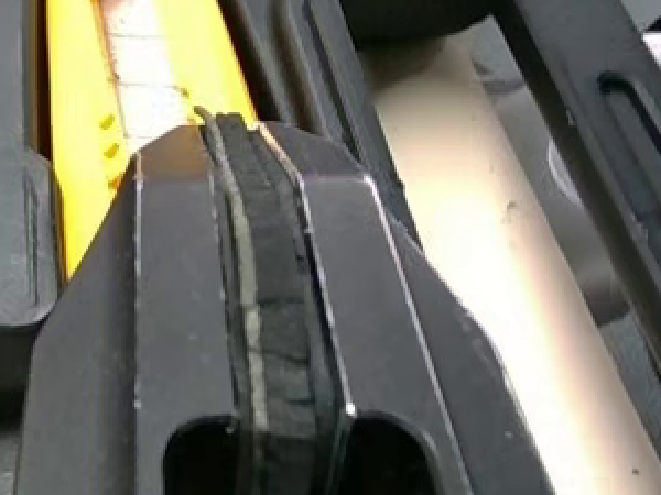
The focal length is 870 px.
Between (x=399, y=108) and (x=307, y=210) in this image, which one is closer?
(x=307, y=210)

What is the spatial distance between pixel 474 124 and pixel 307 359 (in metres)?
0.08

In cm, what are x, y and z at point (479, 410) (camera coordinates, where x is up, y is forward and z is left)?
(-1.1, 6.1, -1.0)

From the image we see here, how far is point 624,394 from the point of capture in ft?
0.36

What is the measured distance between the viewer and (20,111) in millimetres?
105

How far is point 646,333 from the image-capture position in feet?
0.34

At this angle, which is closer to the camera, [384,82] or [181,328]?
[181,328]

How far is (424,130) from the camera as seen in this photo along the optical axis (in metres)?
0.13

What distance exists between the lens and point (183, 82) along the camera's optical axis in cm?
11.4

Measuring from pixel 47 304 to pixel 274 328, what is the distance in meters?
0.04

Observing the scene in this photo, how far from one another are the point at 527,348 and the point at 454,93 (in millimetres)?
41

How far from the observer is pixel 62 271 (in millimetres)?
99

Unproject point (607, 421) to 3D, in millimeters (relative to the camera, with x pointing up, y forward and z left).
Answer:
(-20, 109, -32)

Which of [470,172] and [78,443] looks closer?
[78,443]

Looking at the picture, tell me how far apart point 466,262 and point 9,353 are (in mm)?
60

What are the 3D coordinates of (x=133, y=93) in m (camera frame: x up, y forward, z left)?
(0.022, 0.116, 0.027)

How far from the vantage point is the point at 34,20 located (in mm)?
117

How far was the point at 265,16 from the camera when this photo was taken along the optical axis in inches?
4.79

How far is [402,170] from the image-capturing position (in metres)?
0.12
